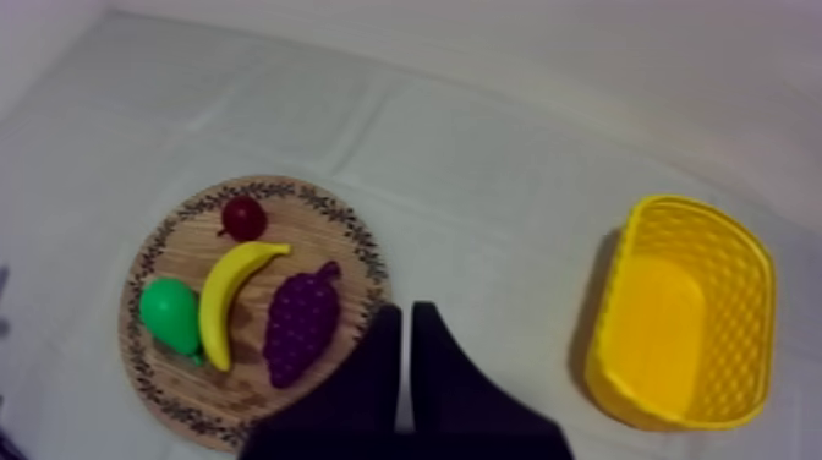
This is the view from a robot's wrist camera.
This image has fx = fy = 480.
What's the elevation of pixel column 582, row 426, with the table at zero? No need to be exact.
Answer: 0.00 metres
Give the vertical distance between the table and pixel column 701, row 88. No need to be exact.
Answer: 0.12 metres
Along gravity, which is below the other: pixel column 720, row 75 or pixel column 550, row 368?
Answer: Pixel column 550, row 368
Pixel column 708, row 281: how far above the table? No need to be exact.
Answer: 0.02 metres
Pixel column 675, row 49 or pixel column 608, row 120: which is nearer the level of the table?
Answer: Pixel column 608, row 120
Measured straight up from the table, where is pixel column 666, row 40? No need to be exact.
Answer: 0.16 metres
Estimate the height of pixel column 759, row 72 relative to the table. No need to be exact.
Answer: 0.17 metres
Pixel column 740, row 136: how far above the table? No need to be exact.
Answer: 0.08 metres
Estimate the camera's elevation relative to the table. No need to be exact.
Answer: 0.46 metres
